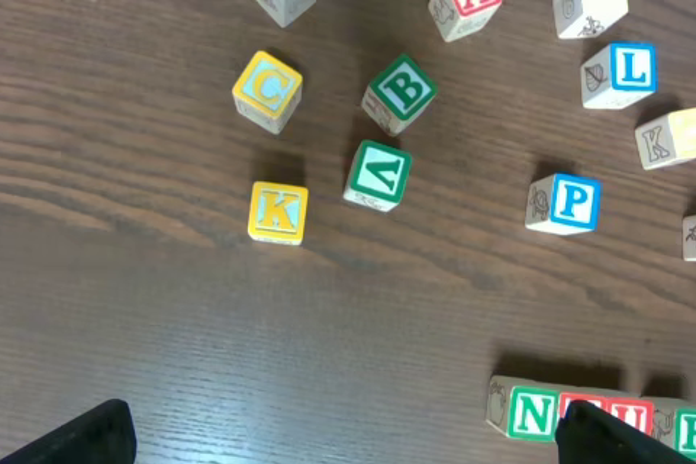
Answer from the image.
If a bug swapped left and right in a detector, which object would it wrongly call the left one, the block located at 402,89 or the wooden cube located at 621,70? the wooden cube
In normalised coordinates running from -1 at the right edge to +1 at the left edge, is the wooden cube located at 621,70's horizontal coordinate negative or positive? negative
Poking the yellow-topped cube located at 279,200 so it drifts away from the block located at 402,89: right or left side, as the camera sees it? right
